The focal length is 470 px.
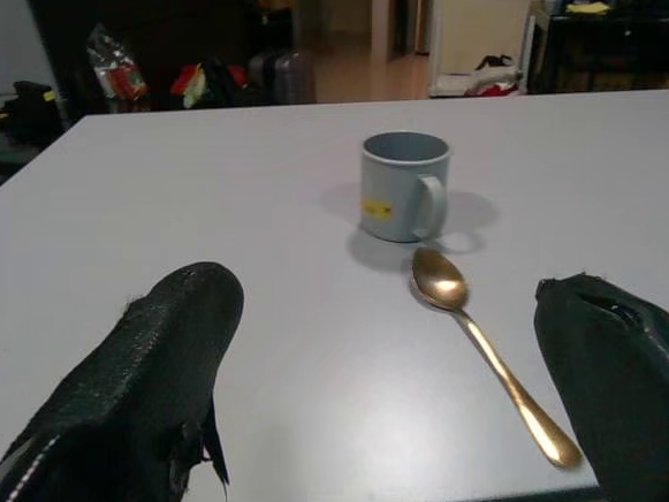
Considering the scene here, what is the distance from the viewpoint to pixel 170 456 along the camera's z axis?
0.070 m

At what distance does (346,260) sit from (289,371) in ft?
0.421

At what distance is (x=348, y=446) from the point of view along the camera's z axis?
0.829 ft

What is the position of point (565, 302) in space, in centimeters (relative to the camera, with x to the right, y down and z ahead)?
(4.4, 1.0, 8.8)

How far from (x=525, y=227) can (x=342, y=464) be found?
0.295 metres

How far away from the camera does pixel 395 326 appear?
0.331 metres

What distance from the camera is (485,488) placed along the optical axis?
0.230 m

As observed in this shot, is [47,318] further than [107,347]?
Yes

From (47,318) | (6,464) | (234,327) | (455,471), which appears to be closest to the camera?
(6,464)

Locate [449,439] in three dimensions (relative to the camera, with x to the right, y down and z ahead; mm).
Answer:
(63, 102, 254)

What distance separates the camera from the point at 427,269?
1.170ft

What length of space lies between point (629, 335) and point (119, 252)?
426mm

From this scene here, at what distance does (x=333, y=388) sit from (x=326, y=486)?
6.2 centimetres

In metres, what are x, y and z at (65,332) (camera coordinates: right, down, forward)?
(-0.189, 0.057, 0.336)

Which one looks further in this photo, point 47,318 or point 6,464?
point 47,318

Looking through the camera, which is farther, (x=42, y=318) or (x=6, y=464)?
(x=42, y=318)

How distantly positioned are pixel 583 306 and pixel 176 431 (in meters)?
0.071

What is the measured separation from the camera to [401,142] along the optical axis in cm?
44.5

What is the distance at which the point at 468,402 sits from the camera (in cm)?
27.4

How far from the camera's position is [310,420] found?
26.6 centimetres

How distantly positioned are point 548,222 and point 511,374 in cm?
21.1

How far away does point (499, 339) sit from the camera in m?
0.317

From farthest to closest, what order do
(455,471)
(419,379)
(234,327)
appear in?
1. (419,379)
2. (455,471)
3. (234,327)
